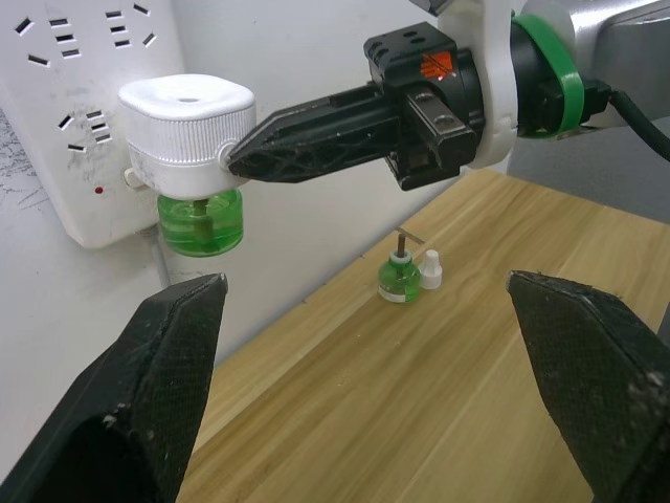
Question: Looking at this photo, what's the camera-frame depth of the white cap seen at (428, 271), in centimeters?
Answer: around 43.8 cm

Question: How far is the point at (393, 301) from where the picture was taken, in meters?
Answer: around 0.429 m

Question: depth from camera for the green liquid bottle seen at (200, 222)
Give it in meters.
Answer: around 0.194 m

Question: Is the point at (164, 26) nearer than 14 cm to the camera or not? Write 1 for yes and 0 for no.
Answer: 0

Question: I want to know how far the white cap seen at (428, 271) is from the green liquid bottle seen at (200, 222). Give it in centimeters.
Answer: around 29.5 cm

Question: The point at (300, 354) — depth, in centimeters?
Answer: around 38.4 cm

